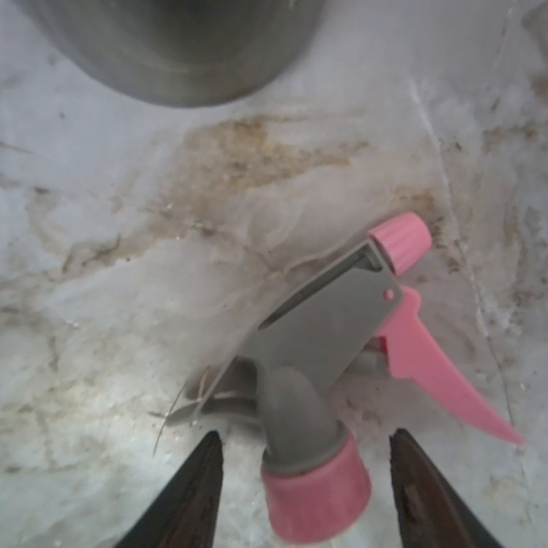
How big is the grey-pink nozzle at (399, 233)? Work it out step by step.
Actual span: about 1.5 cm
Endpoints: (390, 219), (417, 260)
Span in the image = sqrt((417 - 390)^2 + (260 - 219)^2) = 49 px
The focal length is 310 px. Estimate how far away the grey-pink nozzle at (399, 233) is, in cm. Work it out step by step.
Depth = focal length * actual span / span in the image = 310 * 1.5 / 49 = 9.5 cm
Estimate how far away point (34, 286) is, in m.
0.090
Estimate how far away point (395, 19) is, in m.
0.096
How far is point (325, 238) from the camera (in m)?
0.101
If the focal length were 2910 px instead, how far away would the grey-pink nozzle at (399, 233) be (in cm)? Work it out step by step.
Depth = focal length * actual span / span in the image = 2910 * 1.5 / 49 = 89.1 cm
